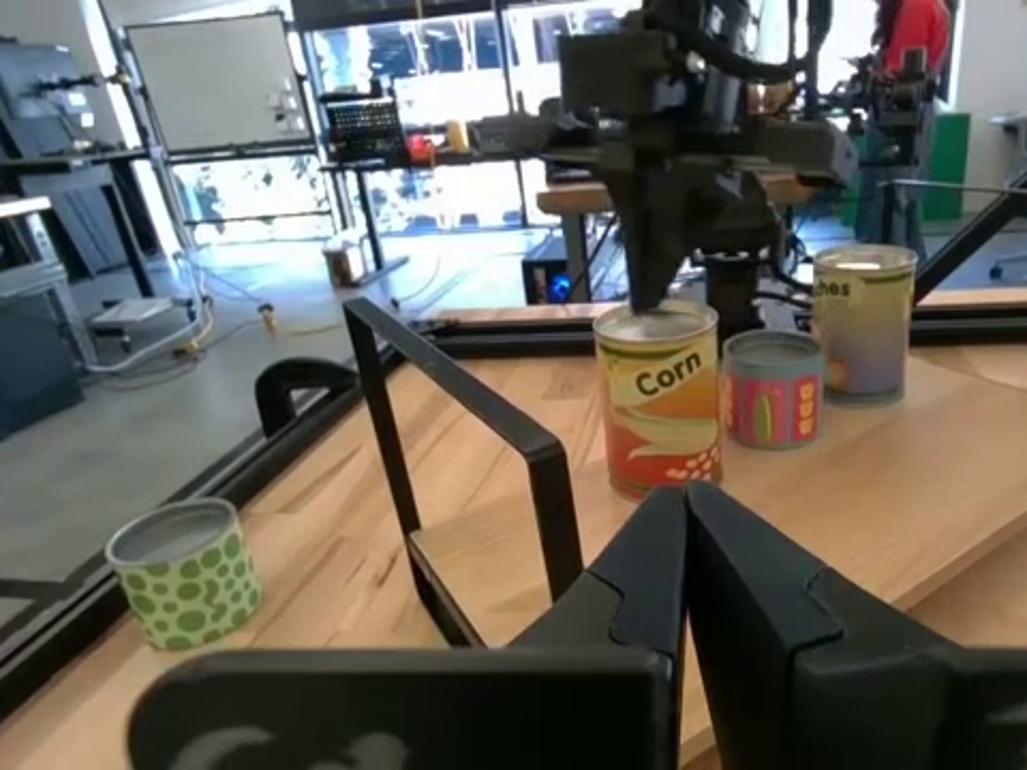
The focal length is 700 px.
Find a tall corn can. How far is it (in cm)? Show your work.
Location: (861, 287)
Edge pixels: (864, 247), (864, 401)
Span in pixels = 401 − 247 = 154 px
True span ≈ 10.4 cm
Distance = focal length × true span ÷ span in pixels = 700 × 10.4 ÷ 154 = 47.3 cm
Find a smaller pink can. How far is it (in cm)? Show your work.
Location: (771, 360)
Edge pixels: (772, 330), (772, 448)
Span in pixels = 448 − 330 = 118 px
True span ≈ 7.9 cm
Distance = focal length × true span ÷ span in pixels = 700 × 7.9 ÷ 118 = 46.9 cm
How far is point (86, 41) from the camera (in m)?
3.662
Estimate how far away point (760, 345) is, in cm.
45.3
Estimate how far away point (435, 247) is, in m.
4.328
